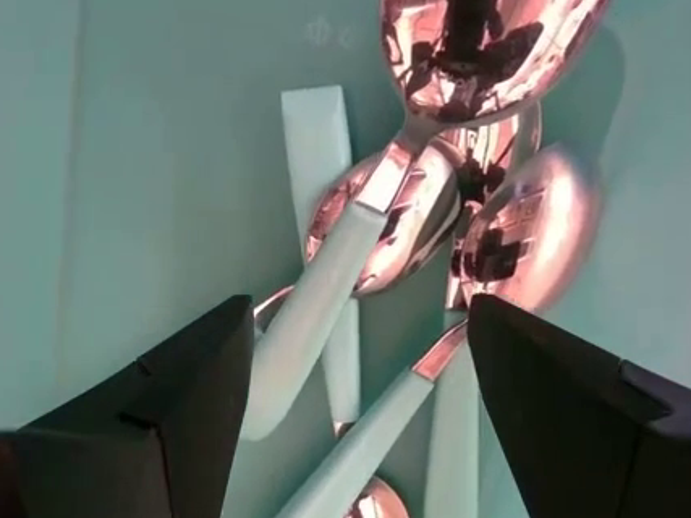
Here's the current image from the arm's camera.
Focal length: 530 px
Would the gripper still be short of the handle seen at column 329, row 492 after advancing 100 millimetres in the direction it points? no
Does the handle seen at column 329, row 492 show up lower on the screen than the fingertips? yes
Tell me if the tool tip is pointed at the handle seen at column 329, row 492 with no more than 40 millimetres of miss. no
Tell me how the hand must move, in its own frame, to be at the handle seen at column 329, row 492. 9 millimetres to the left, 93 millimetres down, 44 millimetres forward
